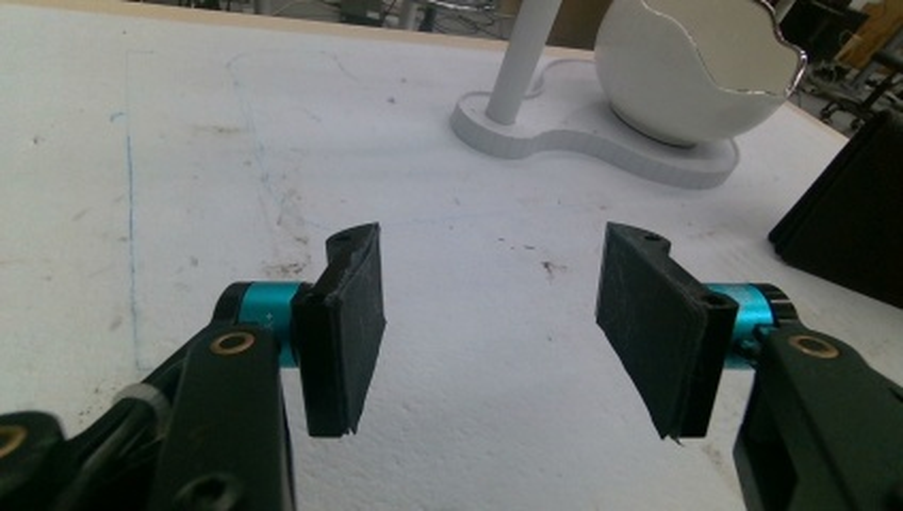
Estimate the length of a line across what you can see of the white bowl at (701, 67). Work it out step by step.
Real size ≈ 13.3 cm
Edges: (597, 72), (801, 72)
Size in the image = 801 − 597 = 204 px
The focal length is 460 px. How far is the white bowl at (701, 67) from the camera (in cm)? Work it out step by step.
Distance = focal length × real size ÷ size in the image = 460 × 13.3 ÷ 204 = 30.0 cm
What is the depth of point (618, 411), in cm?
17.9
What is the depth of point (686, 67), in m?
0.280
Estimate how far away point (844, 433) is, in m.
0.053
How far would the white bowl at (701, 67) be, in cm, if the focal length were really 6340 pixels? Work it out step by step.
Distance = focal length × real size ÷ size in the image = 6340 × 13.3 ÷ 204 = 413.3 cm
